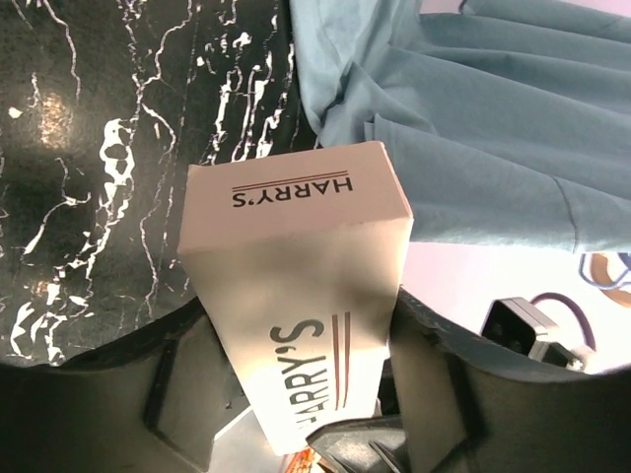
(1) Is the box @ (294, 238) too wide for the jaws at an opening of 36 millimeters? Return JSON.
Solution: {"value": true}
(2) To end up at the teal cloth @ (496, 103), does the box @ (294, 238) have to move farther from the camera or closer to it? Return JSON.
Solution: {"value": "farther"}
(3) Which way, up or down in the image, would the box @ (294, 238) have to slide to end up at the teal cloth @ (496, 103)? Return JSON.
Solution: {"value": "up"}
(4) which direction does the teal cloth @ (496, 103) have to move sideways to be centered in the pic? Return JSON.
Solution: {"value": "left"}
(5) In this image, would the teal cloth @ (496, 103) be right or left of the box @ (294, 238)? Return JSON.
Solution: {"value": "right"}
